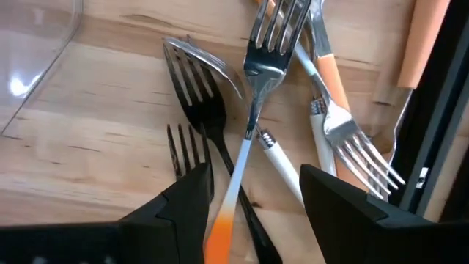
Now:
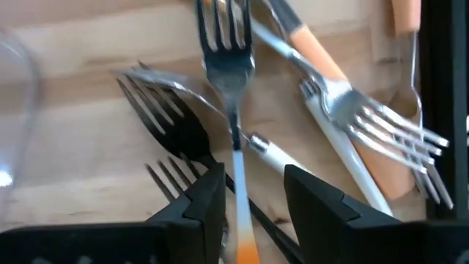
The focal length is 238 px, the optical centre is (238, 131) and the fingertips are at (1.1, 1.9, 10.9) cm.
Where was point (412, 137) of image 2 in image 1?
[380, 170]
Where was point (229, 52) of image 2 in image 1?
[270, 55]
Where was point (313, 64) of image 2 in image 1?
[327, 88]
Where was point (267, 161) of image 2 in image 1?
[268, 155]
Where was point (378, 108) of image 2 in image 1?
[364, 140]
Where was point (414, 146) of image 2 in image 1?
[379, 176]
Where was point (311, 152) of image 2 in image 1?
[301, 157]
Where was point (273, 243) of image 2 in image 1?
[246, 222]
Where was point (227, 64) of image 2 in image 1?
[264, 65]
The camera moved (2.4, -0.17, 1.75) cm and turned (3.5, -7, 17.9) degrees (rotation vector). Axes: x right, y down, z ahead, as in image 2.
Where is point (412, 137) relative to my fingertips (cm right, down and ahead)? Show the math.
Match in image 1: (380, 170)
Lens distortion: small, but there's too little parallax to triangulate reliably
Estimated depth ≈ 11.4 cm
Right of the camera = (x - centre x) · depth / focal length = (412 - 238) · 11.4 / 238 = 8.3 cm
Down from the camera = (y - centre y) · depth / focal length = (137 - 131) · 11.4 / 238 = 0.3 cm
From the fingertips = (right, down, depth) - fingertips = (8.3, 0.3, 11.4) - (1.1, 1.9, 10.9) = (7.2, -1.6, 0.5) cm
Between the fingers? no
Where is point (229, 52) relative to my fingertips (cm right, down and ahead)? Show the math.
Match in image 1: (270, 55)
Lens distortion: small
Corrected for the turn = (270, 55) rotated by (-3.5, 7, -17.9) degrees = (276, 59)
Disparity in x = 276 - 229 = 47 px
Pixels from centre = 276 - 238 = 38 px
Depth = (focal length · move right - pixels from centre · move ahead) / disparity = (238 · 2.4 - 38 · 1.75) / 47 = (571.2 - 66.5) / 47 = 504.7 / 47 = 10.7 cm
Right of the camera = (x - centre x) · depth / focal length = (229 - 238) · 10.7 / 238 = -0.4 cm
Down from the camera = (y - centre y) · depth / focal length = (52 - 131) · 10.7 / 238 = -3.6 cm
From the fingertips = (right, down, depth) - fingertips = (-0.4, -3.6, 10.7) - (1.1, 1.9, 10.9) = (-1.5, -5.5, -0.2) cm
Between the fingers? no
